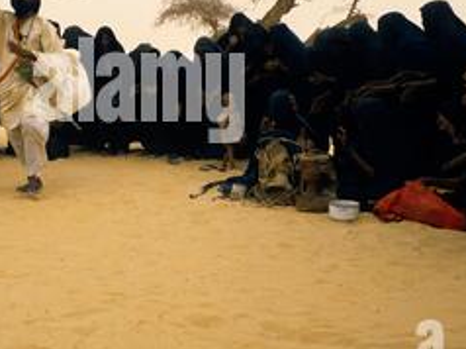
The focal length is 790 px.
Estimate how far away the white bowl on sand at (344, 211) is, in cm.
681.2
